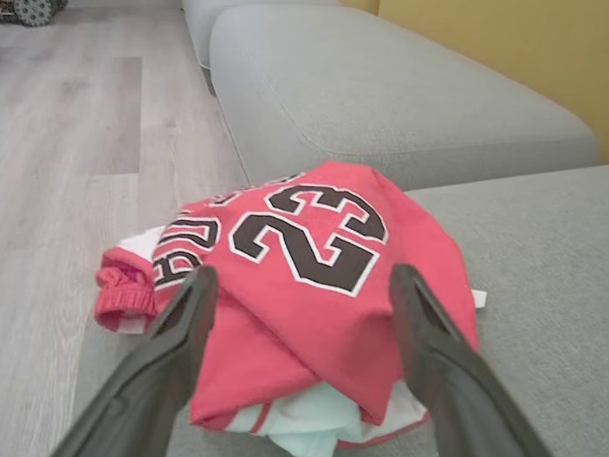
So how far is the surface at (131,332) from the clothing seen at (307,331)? Best guess: 176 mm.
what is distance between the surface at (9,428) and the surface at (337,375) Somewhere around 643 mm.
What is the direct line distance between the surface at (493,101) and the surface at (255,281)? 695 mm or so.
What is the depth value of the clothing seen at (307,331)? Its depth is about 207 mm.
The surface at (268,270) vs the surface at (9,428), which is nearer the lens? It's the surface at (268,270).
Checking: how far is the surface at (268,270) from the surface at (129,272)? Estimated: 134 mm.
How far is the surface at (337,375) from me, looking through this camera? 200 mm from the camera.
